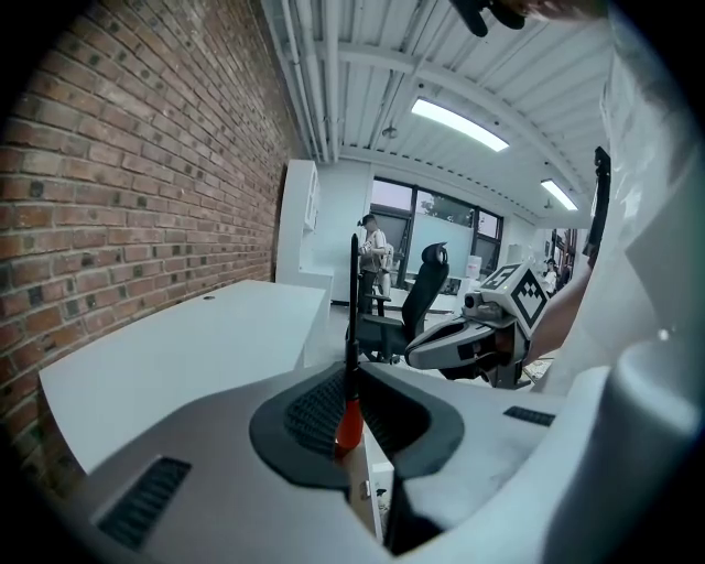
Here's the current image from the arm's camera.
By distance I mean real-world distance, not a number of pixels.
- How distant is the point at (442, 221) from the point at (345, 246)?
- 7.8 ft.
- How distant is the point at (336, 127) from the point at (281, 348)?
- 8.5 ft.
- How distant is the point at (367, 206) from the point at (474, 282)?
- 8.9 ft.
